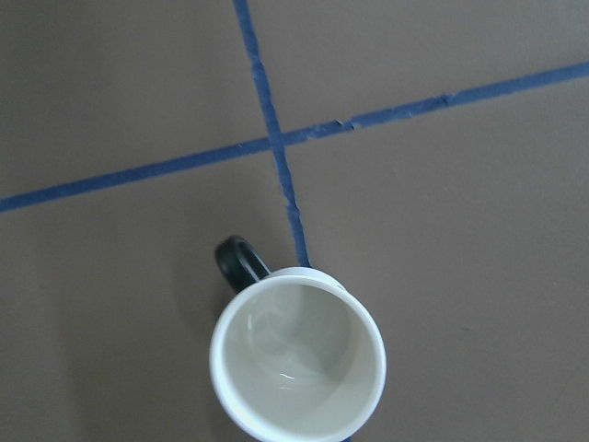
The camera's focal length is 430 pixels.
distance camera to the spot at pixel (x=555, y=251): 12.3 in
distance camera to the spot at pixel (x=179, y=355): 12.6 in
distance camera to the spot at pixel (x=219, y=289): 12.6 in
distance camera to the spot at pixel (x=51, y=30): 12.6 in
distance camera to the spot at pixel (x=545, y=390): 12.4 in
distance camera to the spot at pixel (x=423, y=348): 12.5 in
